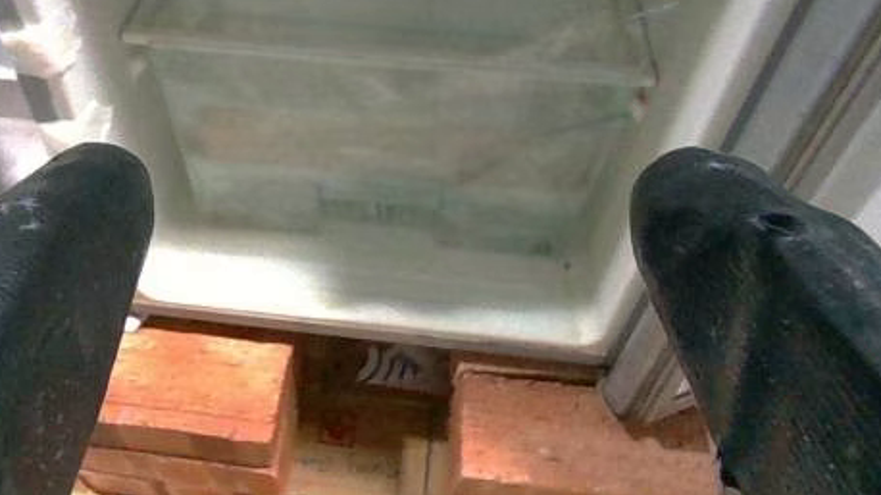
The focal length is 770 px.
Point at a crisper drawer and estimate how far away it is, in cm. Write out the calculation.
Location: (476, 158)
Opposite edges: (176, 130), (597, 171)
Span in pixels = √((597 − 176)² + (171 − 130)²) = 423 px
Real span ≈ 34.2 cm
Distance from the camera = focal length × real span / span in pixels = 770 × 34.2 / 423 = 62.3 cm
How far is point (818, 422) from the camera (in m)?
0.07
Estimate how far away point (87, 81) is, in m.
0.51
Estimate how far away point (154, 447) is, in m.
0.67
